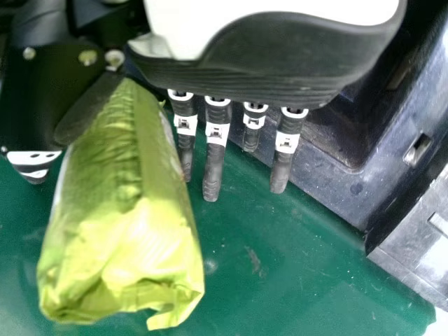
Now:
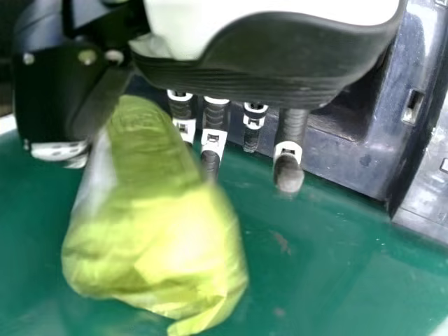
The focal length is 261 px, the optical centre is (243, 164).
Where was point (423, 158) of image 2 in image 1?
[414, 206]
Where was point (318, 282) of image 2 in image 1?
[280, 310]
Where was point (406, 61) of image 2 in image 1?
[424, 101]
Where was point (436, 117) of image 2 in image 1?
[439, 169]
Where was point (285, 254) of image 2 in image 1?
[255, 275]
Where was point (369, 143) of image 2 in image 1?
[365, 173]
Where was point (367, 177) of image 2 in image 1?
[353, 205]
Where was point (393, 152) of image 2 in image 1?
[385, 188]
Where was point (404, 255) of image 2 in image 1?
[370, 293]
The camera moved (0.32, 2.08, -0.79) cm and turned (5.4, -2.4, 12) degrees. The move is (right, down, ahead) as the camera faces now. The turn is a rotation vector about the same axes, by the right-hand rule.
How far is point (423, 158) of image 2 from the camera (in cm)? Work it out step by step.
In image 1: (414, 206)
Lens distortion: too large to triangulate
Estimated depth: about 15.4 cm
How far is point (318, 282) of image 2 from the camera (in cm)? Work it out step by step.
In image 1: (280, 310)
Lens distortion: too large to triangulate
Estimated depth: about 12.2 cm
